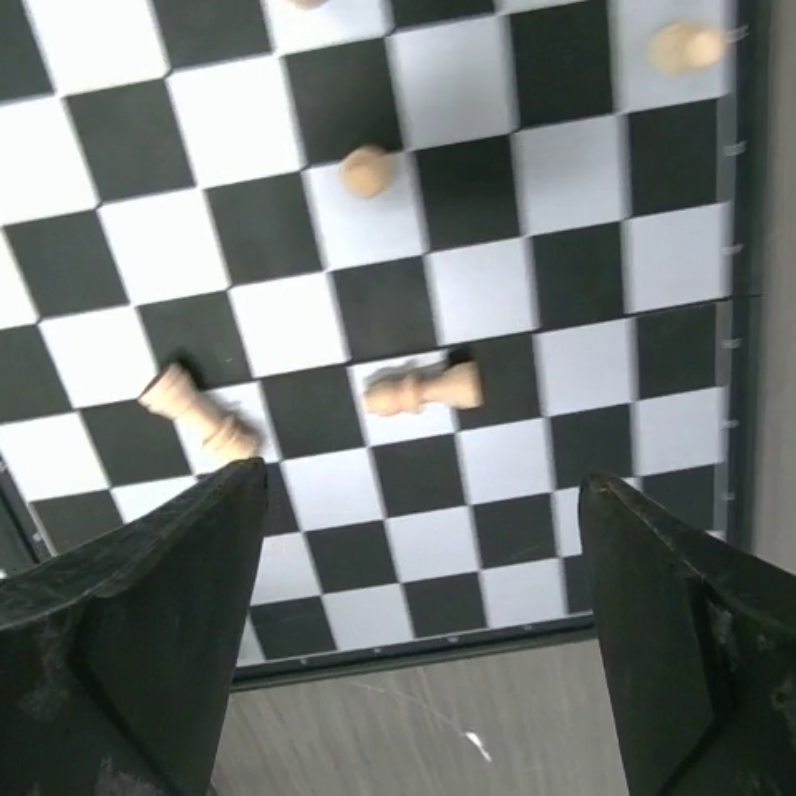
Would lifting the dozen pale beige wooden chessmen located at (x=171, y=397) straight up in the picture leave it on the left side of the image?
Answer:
yes
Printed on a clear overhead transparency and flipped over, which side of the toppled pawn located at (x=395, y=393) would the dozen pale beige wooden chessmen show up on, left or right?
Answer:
right
